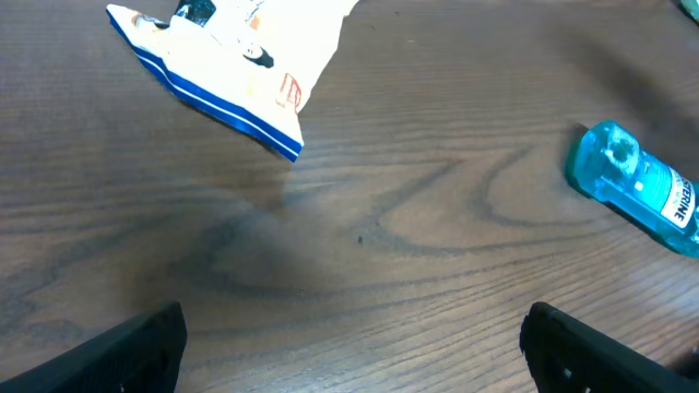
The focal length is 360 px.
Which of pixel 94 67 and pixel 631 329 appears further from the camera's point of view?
pixel 631 329

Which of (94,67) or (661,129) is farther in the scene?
(661,129)

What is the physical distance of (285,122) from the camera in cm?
20.1

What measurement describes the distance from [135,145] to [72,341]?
0.112 meters

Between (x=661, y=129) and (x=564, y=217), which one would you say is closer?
(x=564, y=217)

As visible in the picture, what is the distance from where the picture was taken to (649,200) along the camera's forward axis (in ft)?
0.976

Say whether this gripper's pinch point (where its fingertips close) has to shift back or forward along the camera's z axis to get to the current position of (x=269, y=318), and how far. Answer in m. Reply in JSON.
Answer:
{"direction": "forward", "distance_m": 0.109}

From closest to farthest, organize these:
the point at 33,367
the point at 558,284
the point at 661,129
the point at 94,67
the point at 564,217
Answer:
1. the point at 33,367
2. the point at 94,67
3. the point at 558,284
4. the point at 564,217
5. the point at 661,129

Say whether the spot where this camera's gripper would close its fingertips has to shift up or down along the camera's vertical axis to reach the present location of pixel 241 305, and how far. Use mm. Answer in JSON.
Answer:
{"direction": "down", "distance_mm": 28}

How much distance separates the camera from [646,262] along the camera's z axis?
12.21 inches

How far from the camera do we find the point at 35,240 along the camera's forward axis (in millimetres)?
184

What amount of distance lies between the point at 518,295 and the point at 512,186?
91 mm

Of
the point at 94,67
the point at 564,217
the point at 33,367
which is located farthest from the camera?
the point at 564,217

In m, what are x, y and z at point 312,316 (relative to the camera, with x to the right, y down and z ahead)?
(-0.024, 0.071, 0.211)

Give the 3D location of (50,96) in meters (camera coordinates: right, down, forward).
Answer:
(-0.184, -0.061, 0.214)

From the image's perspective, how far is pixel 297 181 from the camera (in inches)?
9.51

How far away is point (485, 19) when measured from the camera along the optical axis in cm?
37.6

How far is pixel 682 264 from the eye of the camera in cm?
32.3

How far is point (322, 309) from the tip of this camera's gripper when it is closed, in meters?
0.125

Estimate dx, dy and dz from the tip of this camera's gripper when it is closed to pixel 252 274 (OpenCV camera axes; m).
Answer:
(-0.058, 0.012, 0.115)

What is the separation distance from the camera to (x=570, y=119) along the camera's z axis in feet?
1.166

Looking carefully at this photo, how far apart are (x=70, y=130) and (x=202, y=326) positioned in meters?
0.142

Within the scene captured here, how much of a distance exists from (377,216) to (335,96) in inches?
4.01

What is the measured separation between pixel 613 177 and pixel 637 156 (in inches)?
1.08

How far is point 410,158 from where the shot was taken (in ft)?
0.910

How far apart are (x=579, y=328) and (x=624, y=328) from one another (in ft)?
0.887

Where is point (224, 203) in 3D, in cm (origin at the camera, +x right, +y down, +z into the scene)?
(-8.0, 0.4, 22.1)
